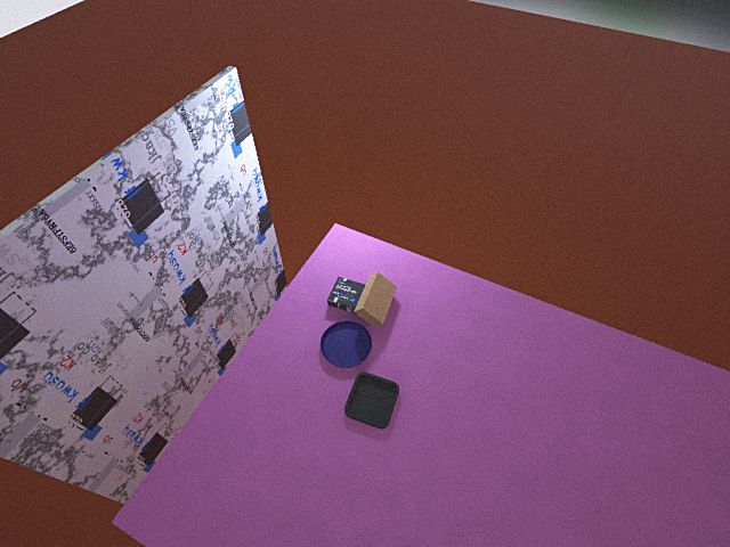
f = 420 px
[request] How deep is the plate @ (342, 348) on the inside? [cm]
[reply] 1.0
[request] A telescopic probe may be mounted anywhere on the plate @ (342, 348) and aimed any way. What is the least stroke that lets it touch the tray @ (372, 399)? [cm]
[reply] 2.2
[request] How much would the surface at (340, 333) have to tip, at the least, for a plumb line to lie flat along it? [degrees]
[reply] 89
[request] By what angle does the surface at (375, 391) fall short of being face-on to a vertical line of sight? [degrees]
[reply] 0
